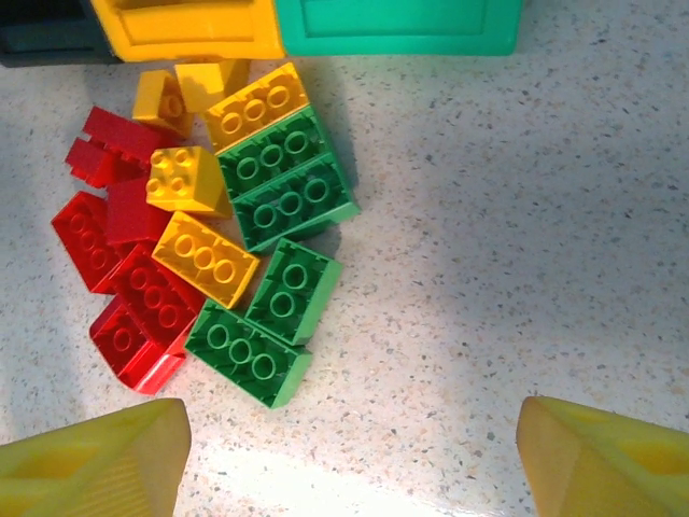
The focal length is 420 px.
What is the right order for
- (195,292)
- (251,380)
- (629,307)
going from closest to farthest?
(629,307) < (251,380) < (195,292)

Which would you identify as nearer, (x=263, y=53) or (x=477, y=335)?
(x=477, y=335)

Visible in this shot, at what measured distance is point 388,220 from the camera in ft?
0.759

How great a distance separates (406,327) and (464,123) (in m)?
0.114

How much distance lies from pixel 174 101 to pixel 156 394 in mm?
185

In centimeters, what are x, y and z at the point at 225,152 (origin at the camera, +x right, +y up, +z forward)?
(-6.9, 6.4, 24.2)

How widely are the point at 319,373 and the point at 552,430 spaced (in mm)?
163

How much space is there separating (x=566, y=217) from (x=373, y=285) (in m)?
0.102

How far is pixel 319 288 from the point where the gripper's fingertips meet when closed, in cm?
12.4

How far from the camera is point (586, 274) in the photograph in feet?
0.648

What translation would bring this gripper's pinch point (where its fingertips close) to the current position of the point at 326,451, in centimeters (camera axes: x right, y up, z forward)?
(-1.2, -6.5, 12.9)

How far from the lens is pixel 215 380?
0.248 metres

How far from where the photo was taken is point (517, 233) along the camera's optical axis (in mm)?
210

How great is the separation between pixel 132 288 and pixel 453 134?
0.207 meters

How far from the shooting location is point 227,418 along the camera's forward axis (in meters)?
0.242

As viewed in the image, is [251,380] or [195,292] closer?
[251,380]

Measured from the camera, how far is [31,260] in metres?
0.310

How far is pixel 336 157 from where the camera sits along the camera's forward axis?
246 millimetres

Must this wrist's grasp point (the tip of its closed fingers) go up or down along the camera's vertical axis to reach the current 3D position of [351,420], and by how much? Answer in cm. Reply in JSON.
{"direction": "down", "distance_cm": 4.8}

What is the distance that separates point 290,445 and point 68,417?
0.530 feet

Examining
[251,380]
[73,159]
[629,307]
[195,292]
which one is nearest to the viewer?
[629,307]

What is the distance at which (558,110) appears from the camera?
8.38 inches

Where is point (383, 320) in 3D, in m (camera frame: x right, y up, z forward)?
(0.020, -0.030, 0.223)

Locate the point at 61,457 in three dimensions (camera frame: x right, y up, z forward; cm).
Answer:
(-4.8, -3.3, 7.1)

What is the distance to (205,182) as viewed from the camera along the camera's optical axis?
0.234 metres

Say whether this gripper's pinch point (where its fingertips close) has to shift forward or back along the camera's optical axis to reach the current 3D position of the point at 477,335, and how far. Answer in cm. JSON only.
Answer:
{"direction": "forward", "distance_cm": 11.5}
